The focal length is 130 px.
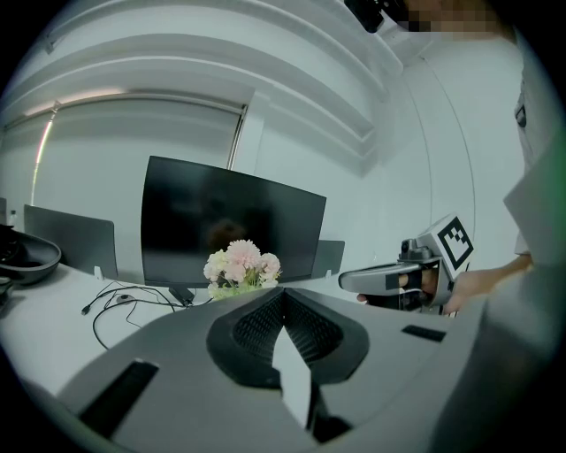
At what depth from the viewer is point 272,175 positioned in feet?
2.112

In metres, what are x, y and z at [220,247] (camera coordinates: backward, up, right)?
(-0.360, -0.065, -0.180)

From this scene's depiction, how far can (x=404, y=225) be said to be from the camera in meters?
0.756

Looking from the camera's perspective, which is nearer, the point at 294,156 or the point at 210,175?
the point at 210,175

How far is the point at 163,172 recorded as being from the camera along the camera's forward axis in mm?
254

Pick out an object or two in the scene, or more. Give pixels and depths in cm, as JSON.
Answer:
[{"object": "flowers", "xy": [241, 264], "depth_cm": 22.0}]

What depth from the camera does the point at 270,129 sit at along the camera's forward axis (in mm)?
610

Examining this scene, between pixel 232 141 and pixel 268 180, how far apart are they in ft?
1.705

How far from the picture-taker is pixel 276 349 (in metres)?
0.280

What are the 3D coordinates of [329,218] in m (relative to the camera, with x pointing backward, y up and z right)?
(-0.850, 0.044, 0.304)

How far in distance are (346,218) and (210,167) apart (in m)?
0.912

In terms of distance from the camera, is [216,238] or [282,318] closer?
[282,318]

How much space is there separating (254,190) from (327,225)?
609mm

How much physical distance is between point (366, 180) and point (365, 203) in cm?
19.2

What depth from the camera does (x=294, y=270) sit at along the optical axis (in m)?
0.511

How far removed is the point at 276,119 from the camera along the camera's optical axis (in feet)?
2.030

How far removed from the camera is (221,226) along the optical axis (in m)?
0.353

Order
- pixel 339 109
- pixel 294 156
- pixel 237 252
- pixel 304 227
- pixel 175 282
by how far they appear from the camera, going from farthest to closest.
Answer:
pixel 339 109 > pixel 294 156 > pixel 304 227 > pixel 175 282 > pixel 237 252
